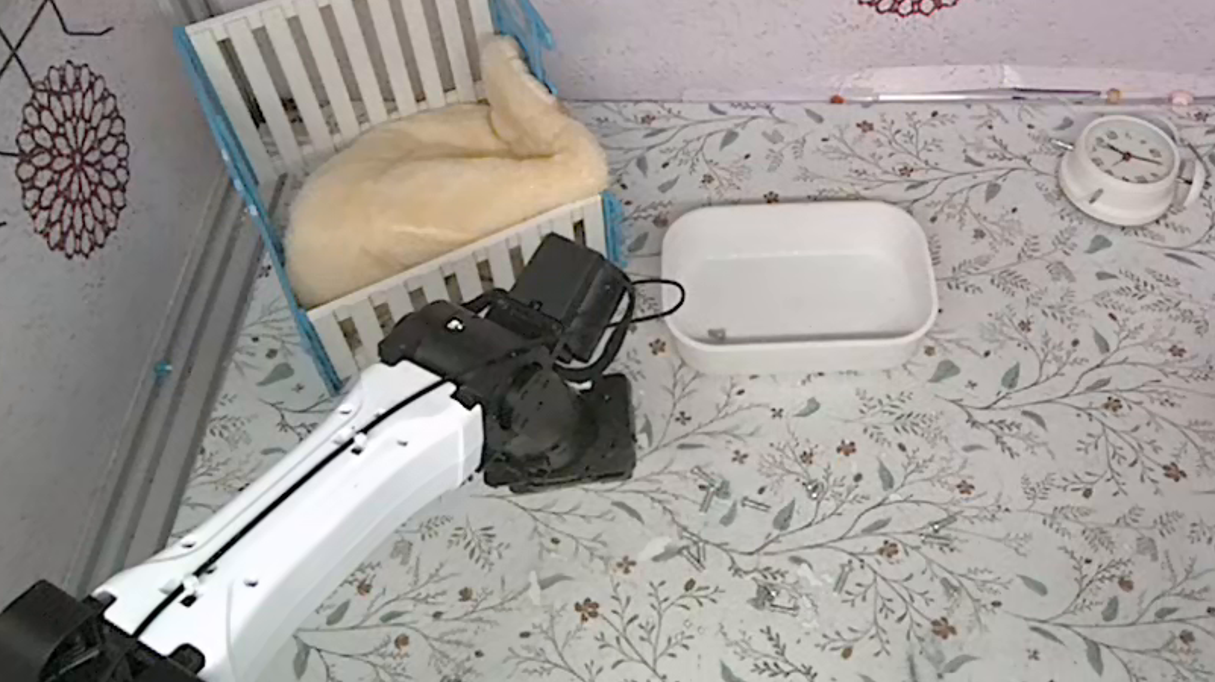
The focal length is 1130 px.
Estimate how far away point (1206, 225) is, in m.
1.135
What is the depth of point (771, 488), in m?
0.955
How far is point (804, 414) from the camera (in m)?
0.998
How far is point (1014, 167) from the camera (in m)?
1.185
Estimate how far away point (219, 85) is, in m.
1.032
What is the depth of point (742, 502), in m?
0.944
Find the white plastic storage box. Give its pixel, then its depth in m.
(871, 270), 1.079 m
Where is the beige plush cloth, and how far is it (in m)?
(390, 194), 1.035 m
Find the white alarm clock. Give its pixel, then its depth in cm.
(1123, 167), 113.3 cm
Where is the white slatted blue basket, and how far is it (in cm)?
(281, 82), 107.5 cm
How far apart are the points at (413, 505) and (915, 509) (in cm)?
51.4
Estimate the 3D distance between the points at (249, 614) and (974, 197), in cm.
85.8
